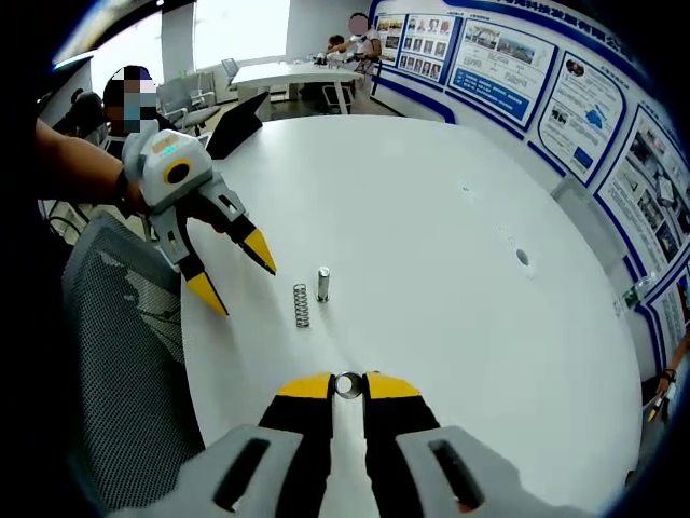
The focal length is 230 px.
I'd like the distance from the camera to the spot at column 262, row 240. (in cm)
About 21 cm.
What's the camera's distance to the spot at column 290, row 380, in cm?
Maybe 22 cm.
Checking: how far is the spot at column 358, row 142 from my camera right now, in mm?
About 534 mm from the camera.
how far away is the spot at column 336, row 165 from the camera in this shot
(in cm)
Looks like 45 cm.
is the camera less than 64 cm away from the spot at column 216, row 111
No
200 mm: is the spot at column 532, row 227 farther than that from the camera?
Yes
